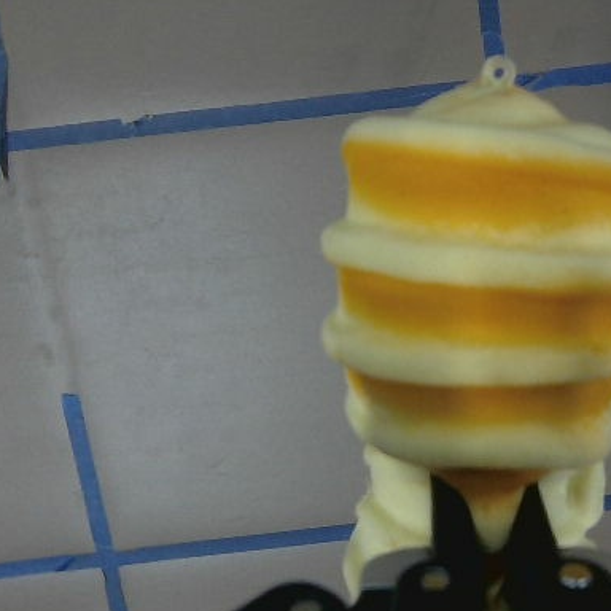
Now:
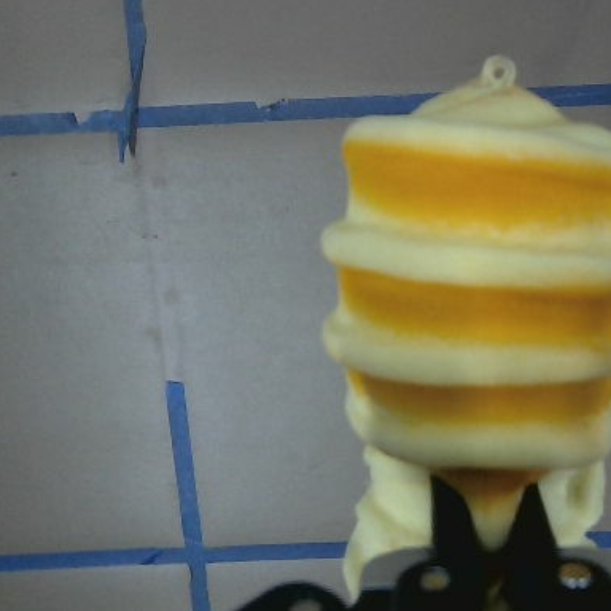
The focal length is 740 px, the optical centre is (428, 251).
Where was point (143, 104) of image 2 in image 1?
[11, 128]
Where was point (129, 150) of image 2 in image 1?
[2, 173]
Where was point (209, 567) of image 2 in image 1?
[122, 569]
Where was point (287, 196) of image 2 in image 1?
[160, 208]
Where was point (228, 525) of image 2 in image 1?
[136, 528]
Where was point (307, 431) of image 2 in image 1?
[203, 433]
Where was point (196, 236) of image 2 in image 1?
[76, 252]
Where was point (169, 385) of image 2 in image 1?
[65, 398]
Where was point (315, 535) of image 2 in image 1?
[220, 531]
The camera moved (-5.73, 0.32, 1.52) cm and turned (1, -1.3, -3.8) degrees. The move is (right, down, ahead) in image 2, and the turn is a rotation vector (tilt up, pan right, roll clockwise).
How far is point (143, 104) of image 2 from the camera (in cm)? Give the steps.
In image 1: (11, 128)
Lens distortion: small
Corrected for the turn = (11, 128) rotated by (-1, 1.3, 3.8) degrees = (43, 116)
Parallax in x = 43 - 143 = -100 px
Pixels from centre = 43 - 428 = -385 px
Depth = (focal length * move right - pixels from centre * move ahead) / parallax = (740 * (-5.73) - (-385) * 1.52) / (-100) = (-4240.2 - (-585.2)) / (-100) = -3655 / (-100) = 36.5 cm
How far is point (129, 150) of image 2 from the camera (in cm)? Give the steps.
In image 1: (2, 173)
Lens distortion: small
Corrected for the turn = (2, 173) rotated by (-1, 1.3, 3.8) degrees = (30, 160)
Parallax in x = 30 - 129 = -99 px
Pixels from centre = 30 - 428 = -398 px
Depth = (focal length * move right - pixels from centre * move ahead) / parallax = (740 * (-5.73) - (-398) * 1.52) / (-99) = (-4240.2 - (-604.96)) / (-99) = -3635.24 / (-99) = 36.7 cm
